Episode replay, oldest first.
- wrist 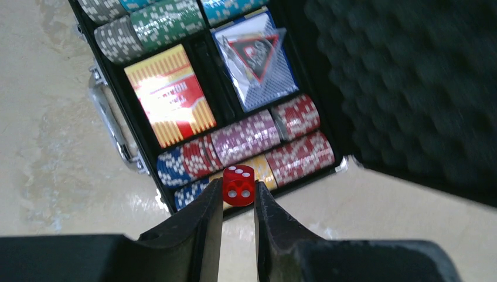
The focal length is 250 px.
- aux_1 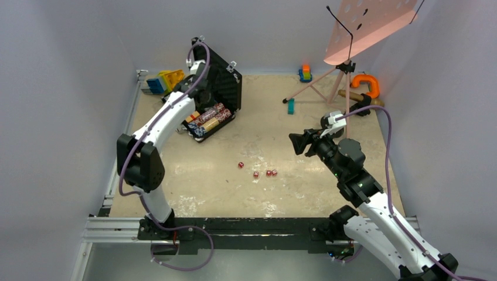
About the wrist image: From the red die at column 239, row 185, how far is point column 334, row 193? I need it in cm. 22.4 cm
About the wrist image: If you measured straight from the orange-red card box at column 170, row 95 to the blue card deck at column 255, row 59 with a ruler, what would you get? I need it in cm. 9.6 cm
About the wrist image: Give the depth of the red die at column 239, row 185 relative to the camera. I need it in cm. 13.1 cm
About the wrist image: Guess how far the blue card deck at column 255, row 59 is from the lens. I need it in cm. 25.4 cm
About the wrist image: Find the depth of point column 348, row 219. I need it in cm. 32.6 cm
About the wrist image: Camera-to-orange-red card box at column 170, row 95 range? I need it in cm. 26.6 cm
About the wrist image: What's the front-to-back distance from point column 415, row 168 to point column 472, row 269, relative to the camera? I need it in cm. 15.0 cm
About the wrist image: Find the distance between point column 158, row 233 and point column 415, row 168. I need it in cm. 19.4 cm
